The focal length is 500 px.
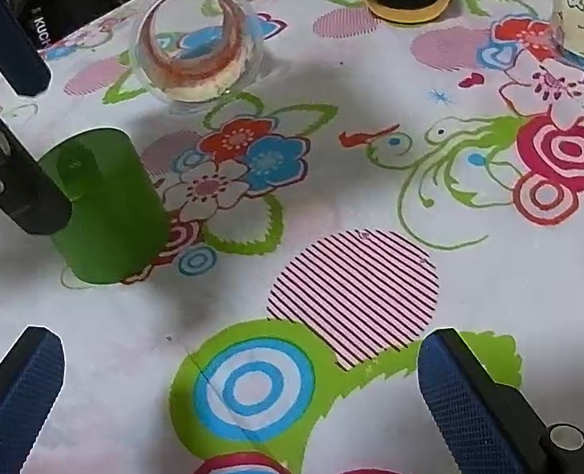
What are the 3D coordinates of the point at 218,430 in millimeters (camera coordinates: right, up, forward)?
(-21, -60, 143)

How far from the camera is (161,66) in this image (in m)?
0.290

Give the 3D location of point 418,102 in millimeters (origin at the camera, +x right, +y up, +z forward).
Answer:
(67, 69, 244)

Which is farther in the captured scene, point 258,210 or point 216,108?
point 216,108

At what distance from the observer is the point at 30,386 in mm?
90

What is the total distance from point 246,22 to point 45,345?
0.231 meters

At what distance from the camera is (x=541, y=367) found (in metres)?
0.137

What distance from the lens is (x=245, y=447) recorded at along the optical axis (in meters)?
0.138

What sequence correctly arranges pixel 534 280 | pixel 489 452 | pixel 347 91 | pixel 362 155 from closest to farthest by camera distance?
pixel 489 452 < pixel 534 280 < pixel 362 155 < pixel 347 91

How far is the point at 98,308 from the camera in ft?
0.612

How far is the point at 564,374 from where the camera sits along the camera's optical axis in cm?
13.4

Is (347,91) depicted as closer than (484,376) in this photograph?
No

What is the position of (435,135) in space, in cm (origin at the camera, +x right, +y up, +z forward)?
(6.9, 4.7, 22.4)

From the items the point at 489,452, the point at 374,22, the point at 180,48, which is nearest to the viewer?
the point at 489,452

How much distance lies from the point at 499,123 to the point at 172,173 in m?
0.164

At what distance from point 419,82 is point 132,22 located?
312mm

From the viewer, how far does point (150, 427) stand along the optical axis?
147mm

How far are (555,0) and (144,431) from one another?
30.8 centimetres

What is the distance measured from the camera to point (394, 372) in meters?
0.148

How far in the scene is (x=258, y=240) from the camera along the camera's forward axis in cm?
19.8

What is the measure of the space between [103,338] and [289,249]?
0.079 m

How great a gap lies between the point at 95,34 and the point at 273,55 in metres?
0.230

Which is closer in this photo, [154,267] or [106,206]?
[106,206]
